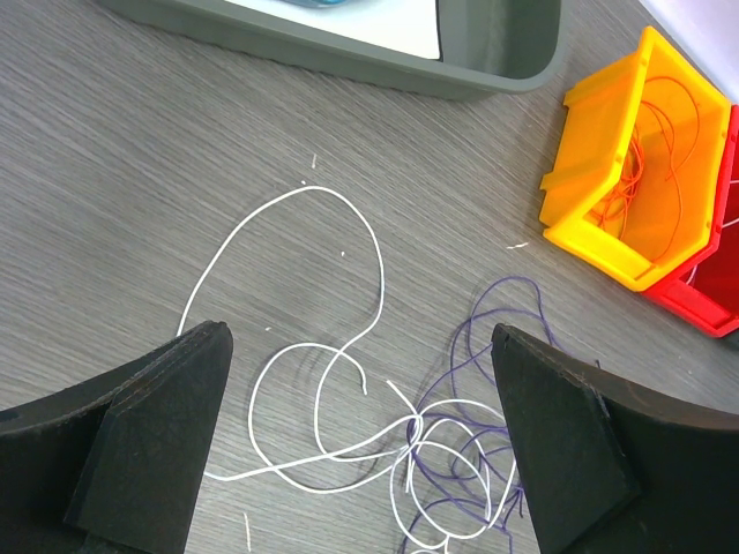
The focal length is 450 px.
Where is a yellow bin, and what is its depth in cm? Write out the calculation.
Pixel: (665, 230)
Edge pixels: (608, 273), (670, 45)
Size in pixels = √((670 − 608)² + (273 − 45)²) = 236 px
Actual size ≈ 19.0 cm
Distance = focal length × actual size / size in pixels = 450 × 19.0 / 236 = 36.2 cm
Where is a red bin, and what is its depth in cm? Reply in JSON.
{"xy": [711, 276], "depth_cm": 46.5}
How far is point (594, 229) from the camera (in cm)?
35.8
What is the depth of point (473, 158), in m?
0.372
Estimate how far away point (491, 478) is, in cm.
35.4
